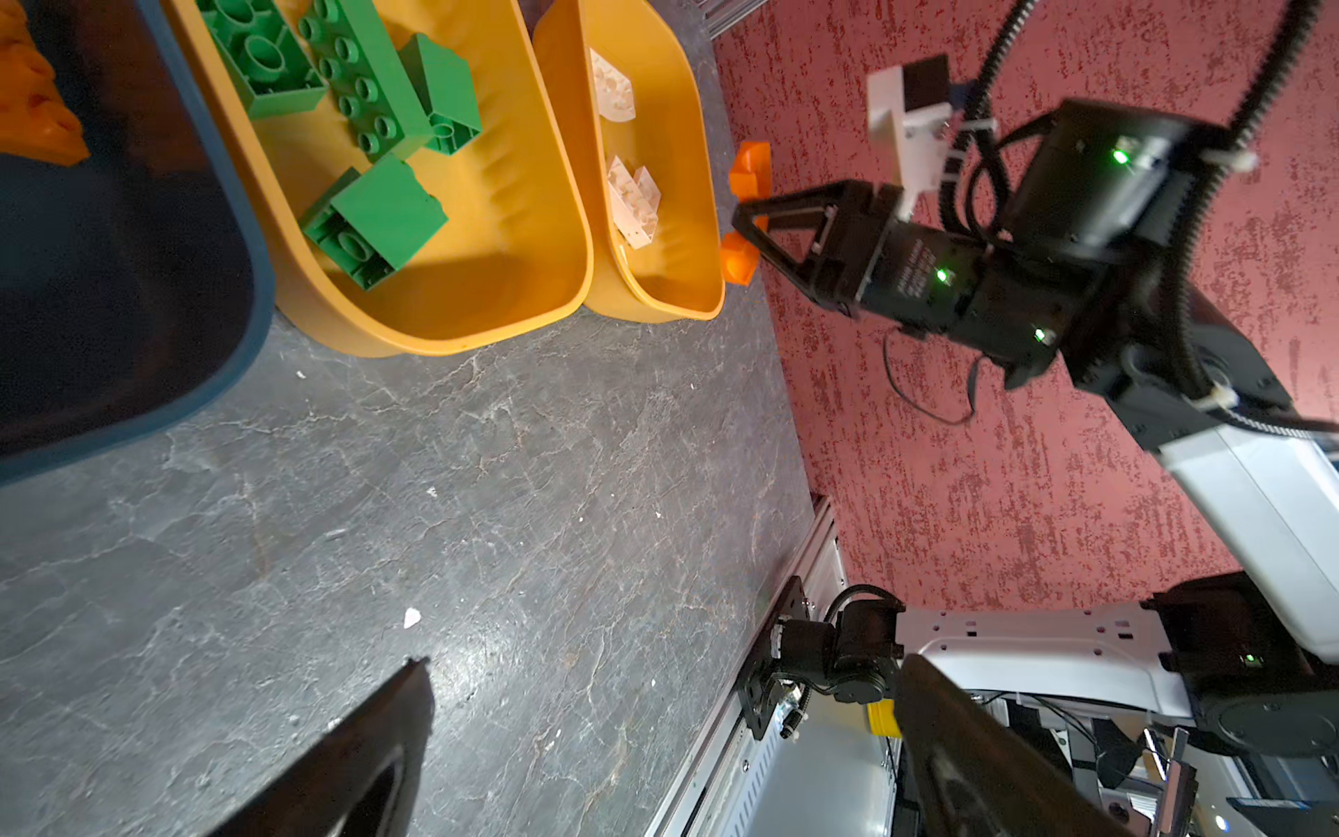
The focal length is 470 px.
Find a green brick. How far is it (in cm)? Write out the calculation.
Location: (374, 219)
Edge pixels: (333, 260), (415, 178)
Apparent span = √((415 − 333)² + (260 − 178)²) = 116 px
Actual span ≈ 4.9 cm
Depth = focal length × actual span ÷ apparent span = 470 × 4.9 ÷ 116 = 19.9 cm
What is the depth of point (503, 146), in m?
0.29
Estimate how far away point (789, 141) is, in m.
0.69
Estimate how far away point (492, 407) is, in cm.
29.4
